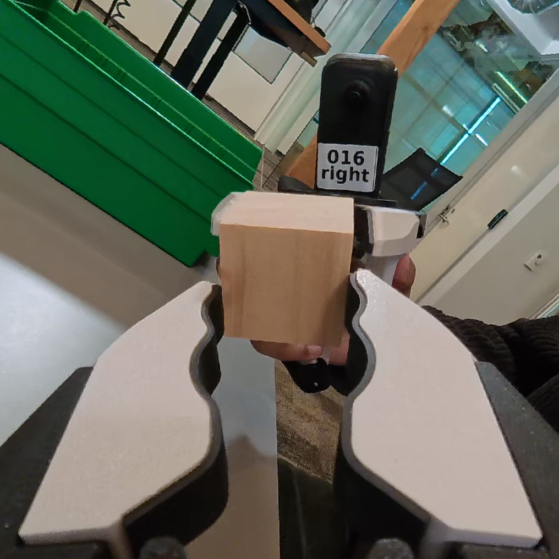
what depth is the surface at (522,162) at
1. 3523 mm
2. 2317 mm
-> 1.
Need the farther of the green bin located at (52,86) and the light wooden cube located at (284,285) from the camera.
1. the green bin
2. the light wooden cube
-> 1.
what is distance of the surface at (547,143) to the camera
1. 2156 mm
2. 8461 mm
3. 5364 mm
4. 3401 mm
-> 4.
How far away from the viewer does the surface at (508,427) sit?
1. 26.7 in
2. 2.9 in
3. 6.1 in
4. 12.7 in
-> 2.
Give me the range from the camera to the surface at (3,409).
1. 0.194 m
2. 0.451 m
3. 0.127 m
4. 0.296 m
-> 1.
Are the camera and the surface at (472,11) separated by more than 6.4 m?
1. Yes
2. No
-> 2.
